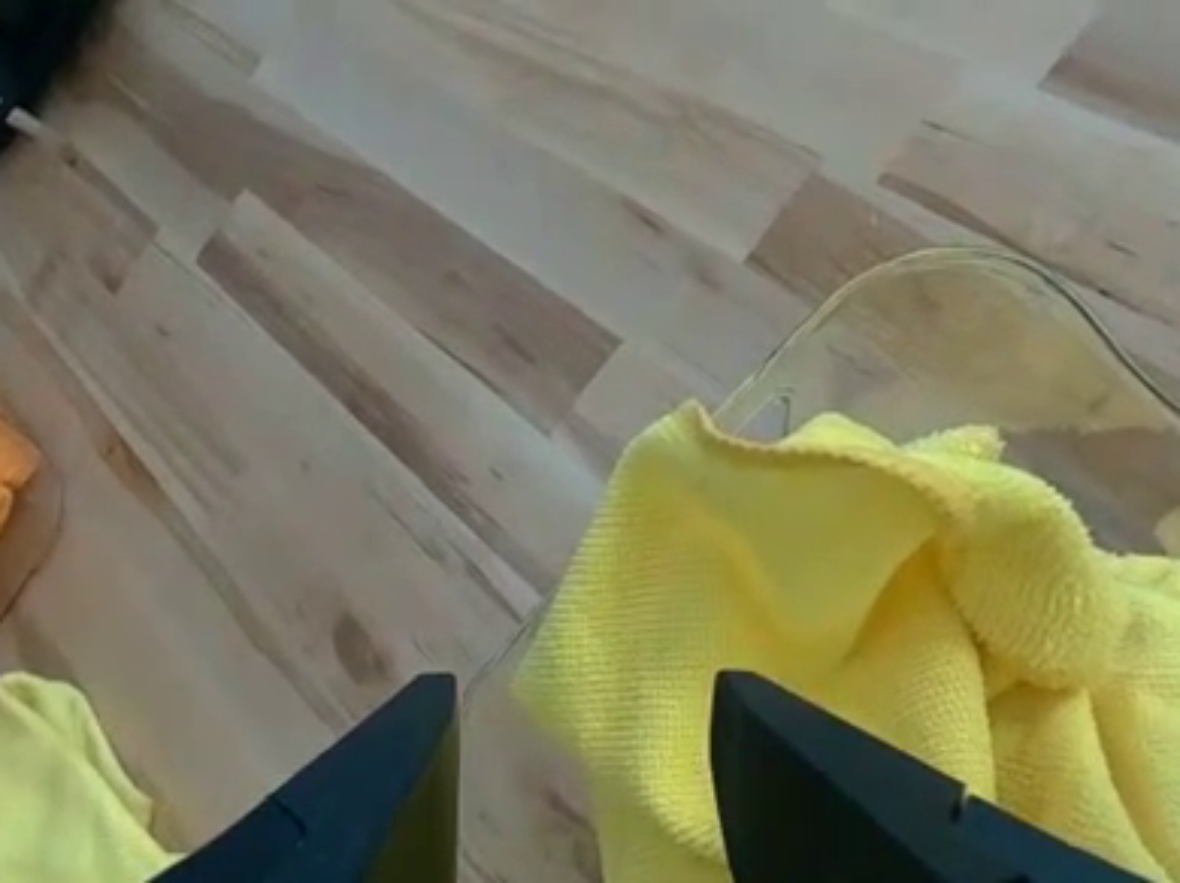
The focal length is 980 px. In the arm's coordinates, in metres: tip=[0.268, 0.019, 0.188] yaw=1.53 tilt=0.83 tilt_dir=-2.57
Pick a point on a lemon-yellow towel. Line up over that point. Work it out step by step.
Lemon-yellow towel: at (942, 654)
Going straight down, the gripper lands at: (925, 785)
Error right in the picture ~ 0.022 m
Error up in the picture ~ 0.019 m
Picture right, in the arm's axes = (cos(yaw), sin(yaw)) = (cos(1.53), sin(1.53)) = (0.041, 0.999)
Picture up, in the arm's axes = (-sin(yaw), cos(yaw)) = (-0.999, 0.041)
Move = error right * picture right + error up * picture up = 0.022 * (0.041, 0.999) + 0.019 * (-0.999, 0.041) = (-0.018, 0.023) m
Target = tip + move = (0.268, 0.019) + (-0.018, 0.023) = (0.250, 0.042) m
Length of the move = sqrt((-0.018)**2 + 0.023**2) = 0.029 m
Lined up already (within 0.02 m)? 0.029 >= 0.02, so no
